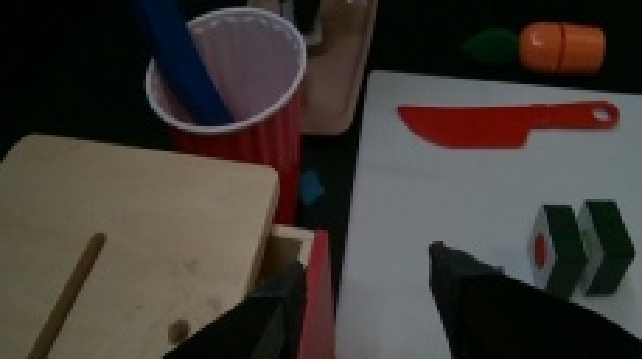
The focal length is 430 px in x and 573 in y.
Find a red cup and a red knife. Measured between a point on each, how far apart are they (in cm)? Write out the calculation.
Red cup: pixel (256, 60), depth ≈ 30.6 cm
Red knife: pixel (455, 127), depth ≈ 37.7 cm
Difference across the image ≈ 15.9 cm
Depth difference = 37.7 - 30.6 = 7.1 cm
Total distance = √(difference across the image² + depth difference²) = √(15.9² + 7.1²) = 17.4 cm
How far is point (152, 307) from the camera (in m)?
0.172
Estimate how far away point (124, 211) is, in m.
0.199
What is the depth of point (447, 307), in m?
0.132
